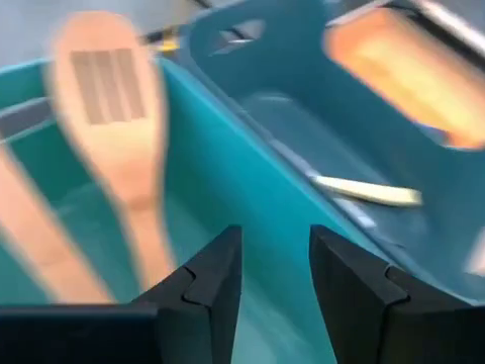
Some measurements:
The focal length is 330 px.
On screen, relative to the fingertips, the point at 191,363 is lower.
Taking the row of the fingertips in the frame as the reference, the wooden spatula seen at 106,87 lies above it.
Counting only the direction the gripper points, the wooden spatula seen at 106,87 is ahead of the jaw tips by 10.1 cm.
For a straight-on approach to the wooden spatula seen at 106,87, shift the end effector 9.2 cm to the left and 4.4 cm up.
